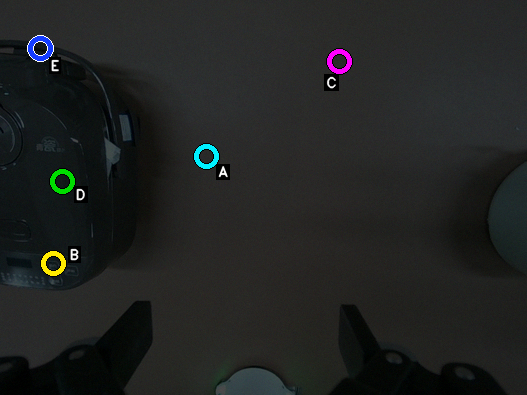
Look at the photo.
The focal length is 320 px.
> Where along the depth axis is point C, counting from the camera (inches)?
Roughly 22.8 inches from the viewpoint.
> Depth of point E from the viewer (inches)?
Estimated at 18.5 inches.
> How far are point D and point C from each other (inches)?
Estimated: 19.7 inches.
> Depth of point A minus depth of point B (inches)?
5.2 inches behind.
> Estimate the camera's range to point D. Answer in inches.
About 18.0 inches from the camera.
